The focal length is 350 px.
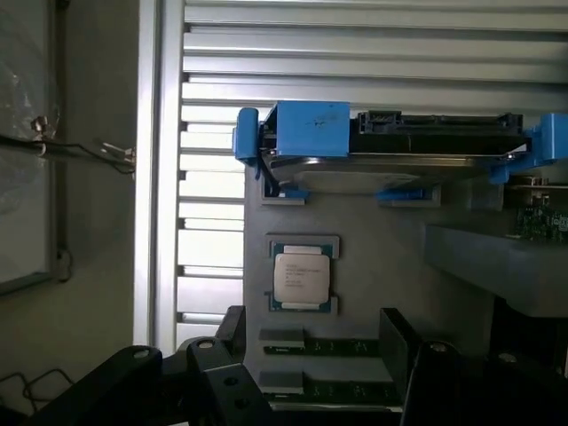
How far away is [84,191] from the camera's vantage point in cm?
111.5

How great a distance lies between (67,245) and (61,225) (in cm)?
6.6

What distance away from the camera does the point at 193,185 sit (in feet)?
0.951

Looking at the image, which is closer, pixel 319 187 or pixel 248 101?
pixel 319 187

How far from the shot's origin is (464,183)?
273 mm

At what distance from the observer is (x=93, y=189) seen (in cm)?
111.3

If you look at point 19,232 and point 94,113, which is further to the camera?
point 94,113

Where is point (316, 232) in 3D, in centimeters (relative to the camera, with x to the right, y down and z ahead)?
(2.6, 1.2, 27.9)

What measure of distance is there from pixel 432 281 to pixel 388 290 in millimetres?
36

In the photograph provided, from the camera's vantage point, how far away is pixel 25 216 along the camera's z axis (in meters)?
1.005

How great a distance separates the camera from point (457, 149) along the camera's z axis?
0.419ft

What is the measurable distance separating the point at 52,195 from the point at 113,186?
0.170m

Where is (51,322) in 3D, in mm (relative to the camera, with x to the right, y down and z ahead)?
(-772, 350, 1148)

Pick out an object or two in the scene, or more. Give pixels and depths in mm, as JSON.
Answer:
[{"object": "memory sticks", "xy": [328, 345], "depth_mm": 272}, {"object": "hard drive", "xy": [390, 164], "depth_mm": 134}, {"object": "cpu", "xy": [302, 278], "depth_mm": 267}]

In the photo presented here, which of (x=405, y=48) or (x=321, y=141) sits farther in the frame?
(x=405, y=48)

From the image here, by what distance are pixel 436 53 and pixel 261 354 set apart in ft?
0.919

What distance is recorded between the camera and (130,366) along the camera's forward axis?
86 mm

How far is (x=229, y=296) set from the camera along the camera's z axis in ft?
0.958
